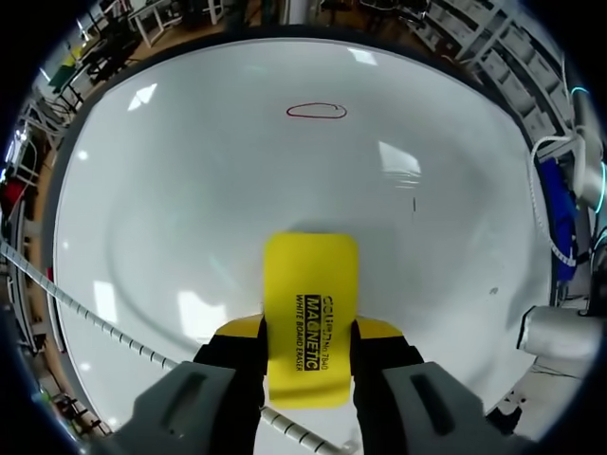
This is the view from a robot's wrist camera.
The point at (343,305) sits 9cm from the camera.
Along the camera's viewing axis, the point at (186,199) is 13cm out.
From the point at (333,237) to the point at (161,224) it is 13cm.
